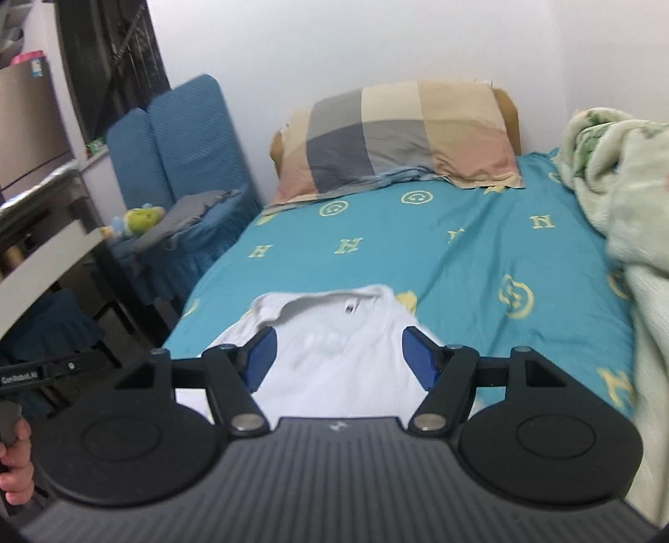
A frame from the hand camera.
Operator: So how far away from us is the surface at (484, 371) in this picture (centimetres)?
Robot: approx. 8.5 centimetres
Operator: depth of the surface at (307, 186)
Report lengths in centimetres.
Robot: approx. 83.1 centimetres
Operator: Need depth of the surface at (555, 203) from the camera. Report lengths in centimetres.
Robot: approx. 51.1 centimetres
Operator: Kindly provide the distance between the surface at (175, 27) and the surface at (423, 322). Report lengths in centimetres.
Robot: approx. 143.6 centimetres
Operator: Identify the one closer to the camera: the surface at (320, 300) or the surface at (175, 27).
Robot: the surface at (320, 300)
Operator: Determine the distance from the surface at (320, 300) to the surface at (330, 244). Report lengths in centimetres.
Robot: approx. 18.1 centimetres
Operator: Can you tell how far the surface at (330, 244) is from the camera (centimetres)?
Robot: approx. 59.9 centimetres
